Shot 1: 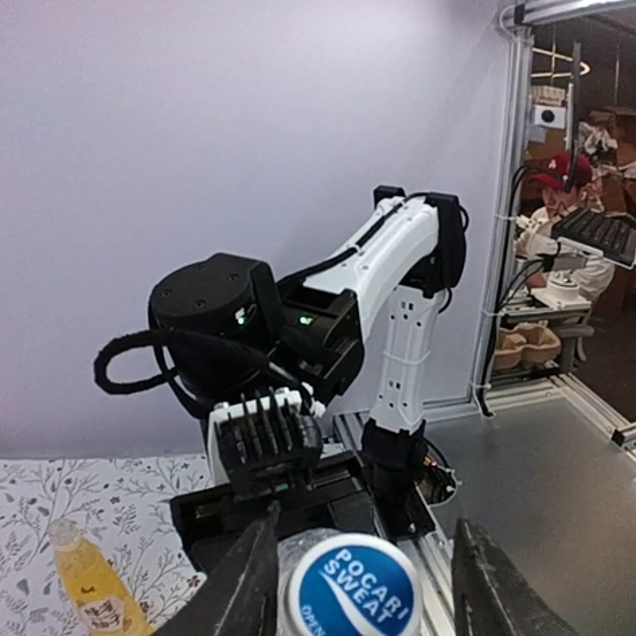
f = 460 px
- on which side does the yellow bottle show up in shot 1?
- left
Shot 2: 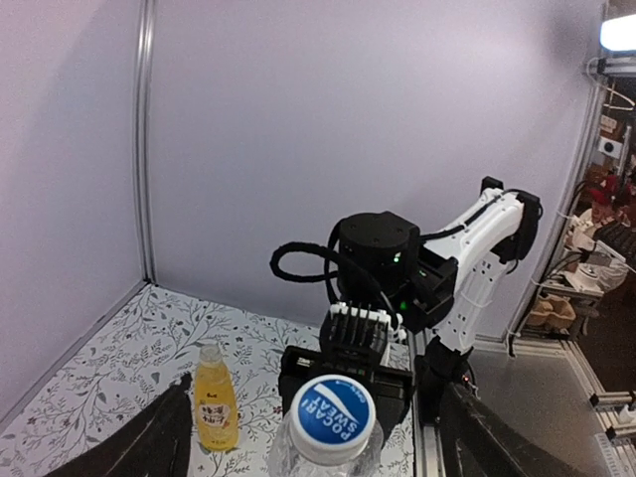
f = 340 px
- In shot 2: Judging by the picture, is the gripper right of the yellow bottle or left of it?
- right
